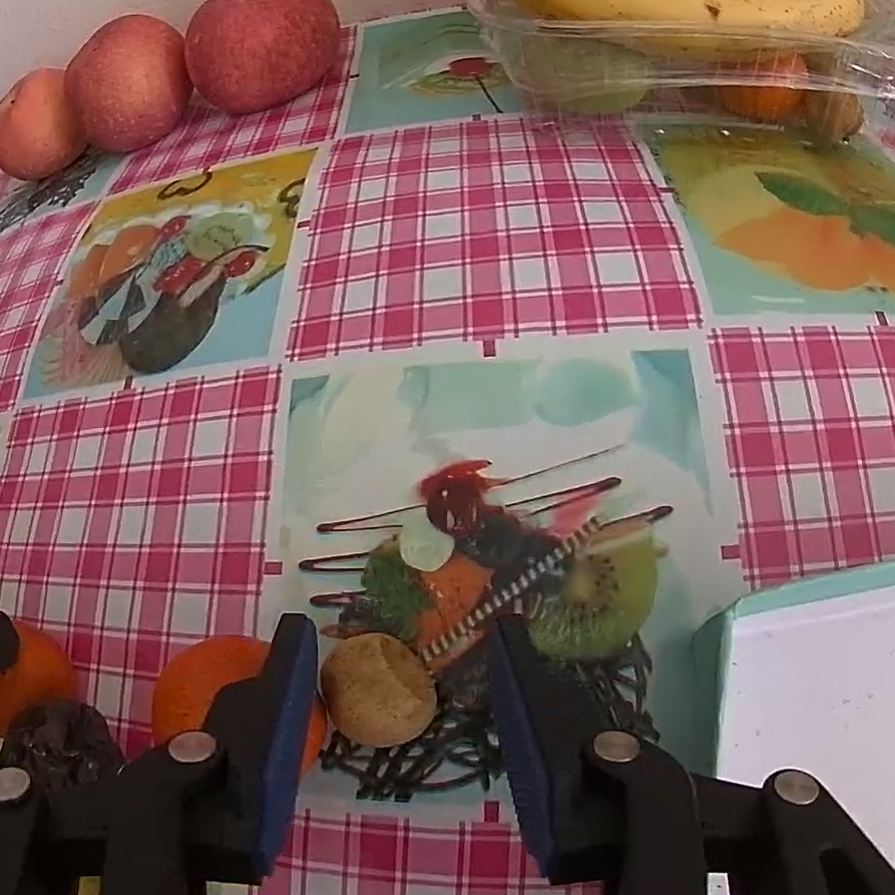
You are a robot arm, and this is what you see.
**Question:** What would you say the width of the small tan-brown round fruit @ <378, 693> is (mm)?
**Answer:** 23 mm

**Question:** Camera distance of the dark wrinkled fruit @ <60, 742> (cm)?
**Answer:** 12.3 cm

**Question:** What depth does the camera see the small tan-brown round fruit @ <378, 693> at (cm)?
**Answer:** 12.2 cm

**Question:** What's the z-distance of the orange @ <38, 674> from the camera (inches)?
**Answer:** 5.6 in

